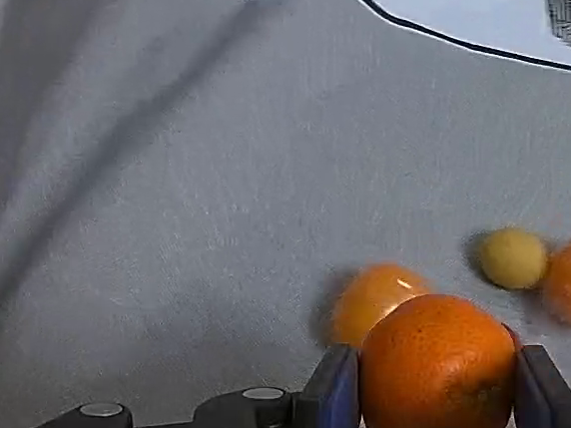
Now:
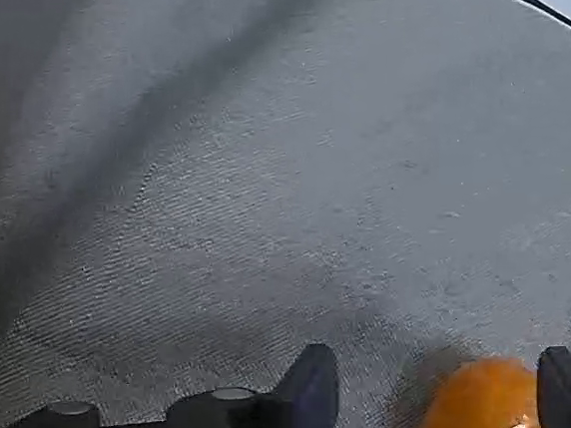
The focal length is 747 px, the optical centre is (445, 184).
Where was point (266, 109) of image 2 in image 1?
[207, 125]
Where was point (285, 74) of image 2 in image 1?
[219, 100]
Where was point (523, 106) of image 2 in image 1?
[411, 104]
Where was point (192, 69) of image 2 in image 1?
[151, 105]
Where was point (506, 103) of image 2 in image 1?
[396, 104]
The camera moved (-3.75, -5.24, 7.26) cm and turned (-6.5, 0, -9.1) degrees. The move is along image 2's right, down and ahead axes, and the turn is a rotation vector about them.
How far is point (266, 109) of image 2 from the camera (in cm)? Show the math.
Match in image 1: (207, 125)
Lens distortion: too large to triangulate
Estimated depth ~ 23.2 cm
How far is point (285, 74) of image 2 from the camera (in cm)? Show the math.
Match in image 1: (219, 100)
Lens distortion: too large to triangulate
Estimated depth ~ 24.0 cm
